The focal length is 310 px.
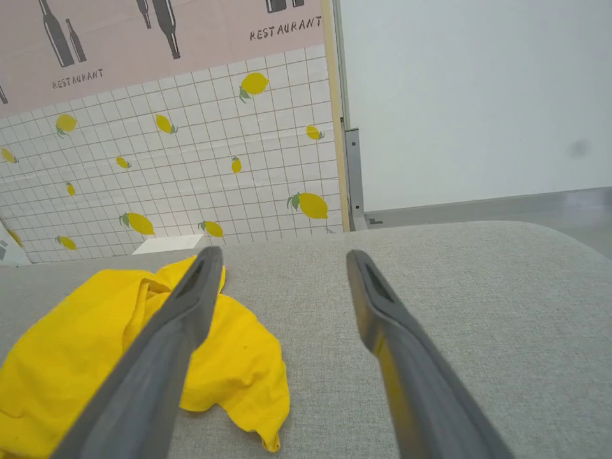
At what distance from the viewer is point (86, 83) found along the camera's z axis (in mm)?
817

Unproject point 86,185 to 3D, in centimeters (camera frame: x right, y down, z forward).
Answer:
(-72.8, -14.8, 97.1)

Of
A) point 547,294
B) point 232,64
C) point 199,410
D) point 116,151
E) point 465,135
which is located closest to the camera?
point 199,410

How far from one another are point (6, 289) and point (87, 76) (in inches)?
25.96

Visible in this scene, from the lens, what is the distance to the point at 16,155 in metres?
0.93

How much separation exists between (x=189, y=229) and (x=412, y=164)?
770 millimetres

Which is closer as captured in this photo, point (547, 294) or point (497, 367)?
point (497, 367)

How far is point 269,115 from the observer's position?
2.762 ft

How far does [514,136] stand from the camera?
3.339 feet

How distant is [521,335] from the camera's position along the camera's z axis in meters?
0.27

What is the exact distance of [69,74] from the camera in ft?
2.65

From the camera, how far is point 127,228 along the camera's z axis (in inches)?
41.14

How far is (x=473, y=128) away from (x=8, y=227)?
1.68 metres

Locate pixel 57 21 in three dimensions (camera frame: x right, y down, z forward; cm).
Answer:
(-65.7, -55.5, 74.4)

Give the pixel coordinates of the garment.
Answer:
[107,344]

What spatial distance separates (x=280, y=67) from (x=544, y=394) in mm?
798

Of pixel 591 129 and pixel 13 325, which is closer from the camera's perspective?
pixel 13 325

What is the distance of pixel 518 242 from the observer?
401 mm
